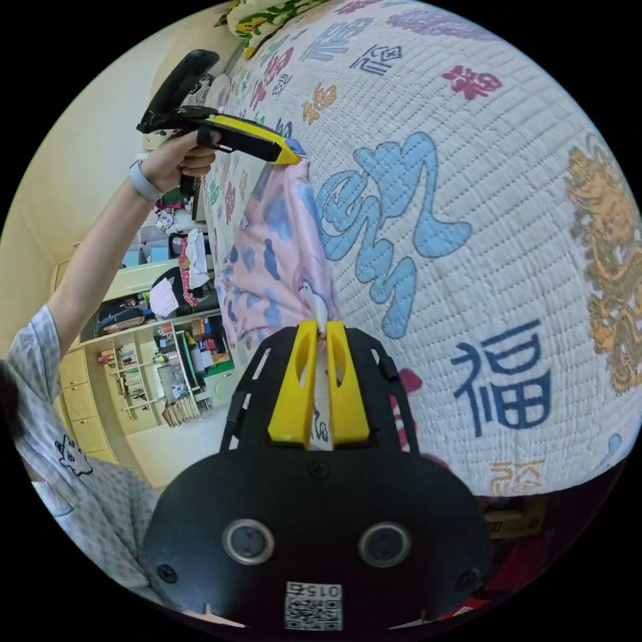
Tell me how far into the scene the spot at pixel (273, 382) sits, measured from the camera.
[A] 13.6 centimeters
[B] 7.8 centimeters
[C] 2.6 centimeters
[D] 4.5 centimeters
[B] 7.8 centimeters
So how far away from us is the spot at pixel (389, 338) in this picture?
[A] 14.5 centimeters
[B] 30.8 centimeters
[A] 14.5 centimeters
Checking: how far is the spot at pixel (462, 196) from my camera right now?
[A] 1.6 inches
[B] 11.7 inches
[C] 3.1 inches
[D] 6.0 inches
[C] 3.1 inches
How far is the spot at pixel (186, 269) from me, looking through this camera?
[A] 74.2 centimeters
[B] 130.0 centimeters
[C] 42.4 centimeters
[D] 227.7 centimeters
[B] 130.0 centimeters
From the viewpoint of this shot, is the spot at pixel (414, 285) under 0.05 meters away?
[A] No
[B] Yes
[A] No
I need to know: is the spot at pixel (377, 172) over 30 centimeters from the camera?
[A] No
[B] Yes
[A] No
